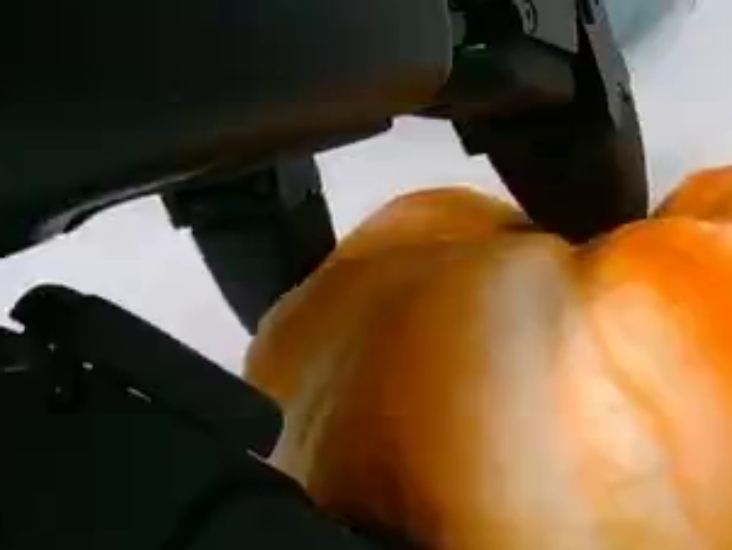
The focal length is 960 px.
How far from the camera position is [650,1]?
228mm

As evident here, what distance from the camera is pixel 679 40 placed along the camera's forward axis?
0.221 m

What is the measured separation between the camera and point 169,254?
0.267 m

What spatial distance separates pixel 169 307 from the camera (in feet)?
0.818

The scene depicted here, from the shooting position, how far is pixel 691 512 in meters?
0.108

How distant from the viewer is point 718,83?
20.4 cm

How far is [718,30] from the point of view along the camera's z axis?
21.7 cm

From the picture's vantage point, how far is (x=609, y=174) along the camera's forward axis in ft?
0.474

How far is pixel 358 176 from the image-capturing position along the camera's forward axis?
0.250m
